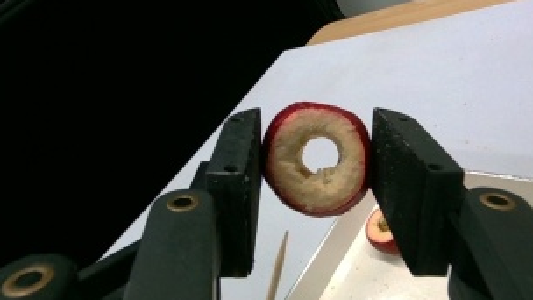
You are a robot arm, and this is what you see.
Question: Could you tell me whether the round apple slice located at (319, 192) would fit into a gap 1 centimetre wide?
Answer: No.

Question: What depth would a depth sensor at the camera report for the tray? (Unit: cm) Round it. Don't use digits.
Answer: Twenty-three centimetres.

